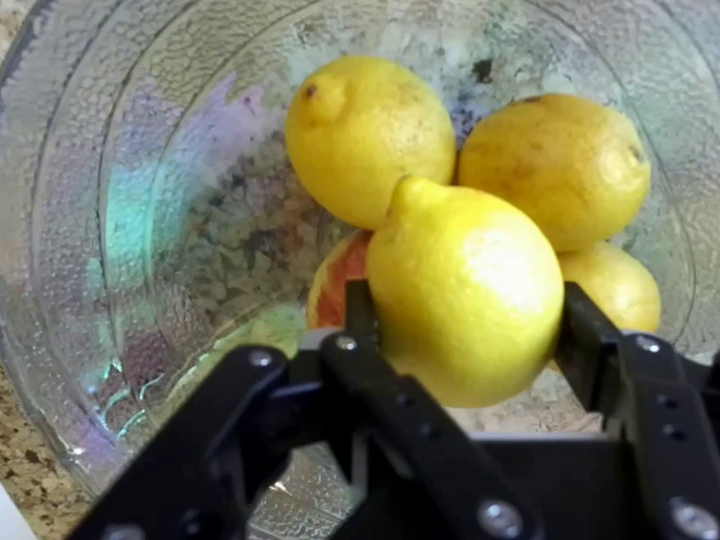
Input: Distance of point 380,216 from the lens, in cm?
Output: 20.3 centimetres.
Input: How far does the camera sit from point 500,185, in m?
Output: 0.190 metres.
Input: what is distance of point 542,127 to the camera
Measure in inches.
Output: 7.1 inches.
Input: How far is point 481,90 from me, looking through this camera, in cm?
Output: 24.5 centimetres.
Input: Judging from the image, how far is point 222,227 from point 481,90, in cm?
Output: 14.5 centimetres.
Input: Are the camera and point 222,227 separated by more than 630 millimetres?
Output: No.
